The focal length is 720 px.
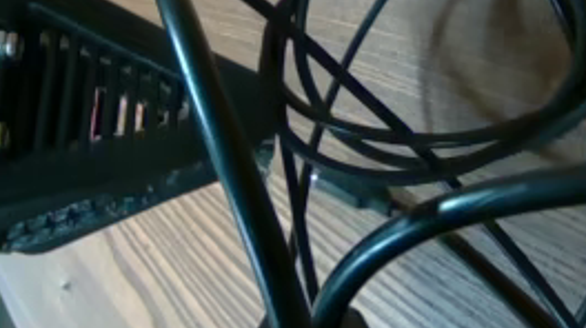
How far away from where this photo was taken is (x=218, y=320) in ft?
1.220

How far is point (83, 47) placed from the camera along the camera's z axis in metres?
0.164

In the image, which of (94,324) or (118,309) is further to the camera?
(94,324)

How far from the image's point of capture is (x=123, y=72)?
168 mm

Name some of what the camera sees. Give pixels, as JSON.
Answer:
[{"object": "cables", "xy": [504, 36]}]

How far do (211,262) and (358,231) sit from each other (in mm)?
122

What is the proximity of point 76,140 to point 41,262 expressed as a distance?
0.508 m

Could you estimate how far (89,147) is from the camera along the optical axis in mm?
159

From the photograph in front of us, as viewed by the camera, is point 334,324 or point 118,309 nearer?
point 334,324

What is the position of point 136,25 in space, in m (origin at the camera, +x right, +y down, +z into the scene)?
(-0.036, -0.032, 0.166)

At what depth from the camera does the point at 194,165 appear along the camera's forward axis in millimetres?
168

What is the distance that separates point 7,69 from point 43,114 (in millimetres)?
12

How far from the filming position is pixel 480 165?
206mm

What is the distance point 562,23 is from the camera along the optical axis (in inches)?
7.71

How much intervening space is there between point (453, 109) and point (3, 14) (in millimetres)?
140

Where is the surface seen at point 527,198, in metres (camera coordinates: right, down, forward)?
(0.024, 0.003, 0.074)

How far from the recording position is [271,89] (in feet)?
0.570

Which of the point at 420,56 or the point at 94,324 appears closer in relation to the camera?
the point at 420,56
